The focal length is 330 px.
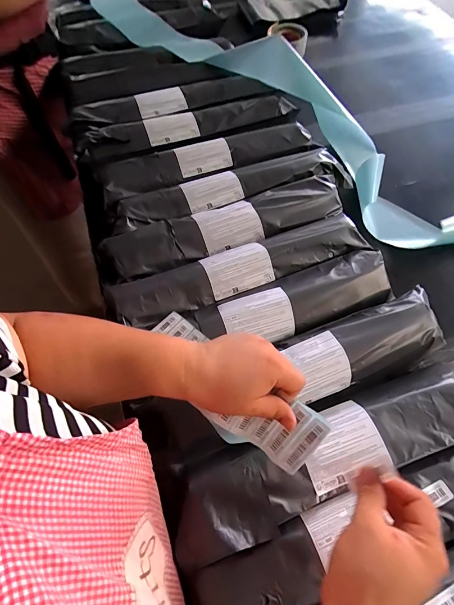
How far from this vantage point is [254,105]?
0.67 meters

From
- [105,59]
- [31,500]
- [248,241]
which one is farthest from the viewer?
[105,59]

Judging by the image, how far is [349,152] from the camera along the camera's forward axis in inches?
30.15

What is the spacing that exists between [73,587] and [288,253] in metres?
0.45

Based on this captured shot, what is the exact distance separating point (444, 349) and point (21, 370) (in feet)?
1.88

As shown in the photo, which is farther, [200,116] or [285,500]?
[200,116]

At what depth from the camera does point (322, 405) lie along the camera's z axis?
1.461 ft

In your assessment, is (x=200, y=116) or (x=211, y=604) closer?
(x=211, y=604)

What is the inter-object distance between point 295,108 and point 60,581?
2.631ft

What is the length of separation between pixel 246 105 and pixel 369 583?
744mm

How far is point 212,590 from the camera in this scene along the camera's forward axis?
32.9 centimetres

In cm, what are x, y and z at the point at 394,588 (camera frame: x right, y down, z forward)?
(12.1, 20.7, 23.9)

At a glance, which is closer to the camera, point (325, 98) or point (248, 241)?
point (248, 241)

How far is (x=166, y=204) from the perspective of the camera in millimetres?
554

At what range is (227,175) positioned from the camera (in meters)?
0.58

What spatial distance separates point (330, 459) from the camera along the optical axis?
1.268 ft

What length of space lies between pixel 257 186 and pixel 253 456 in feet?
1.42

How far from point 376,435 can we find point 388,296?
220 millimetres

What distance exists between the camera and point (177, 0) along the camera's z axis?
36.76 inches

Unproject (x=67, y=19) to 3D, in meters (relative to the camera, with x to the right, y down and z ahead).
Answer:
(-0.445, -0.788, 0.917)

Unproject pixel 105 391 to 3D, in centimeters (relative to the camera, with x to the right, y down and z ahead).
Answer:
(-12.3, 9.0, 33.4)

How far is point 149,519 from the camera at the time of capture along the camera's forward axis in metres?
0.27

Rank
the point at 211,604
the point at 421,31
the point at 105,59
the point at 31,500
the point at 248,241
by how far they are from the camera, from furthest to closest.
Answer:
the point at 421,31 → the point at 105,59 → the point at 248,241 → the point at 211,604 → the point at 31,500
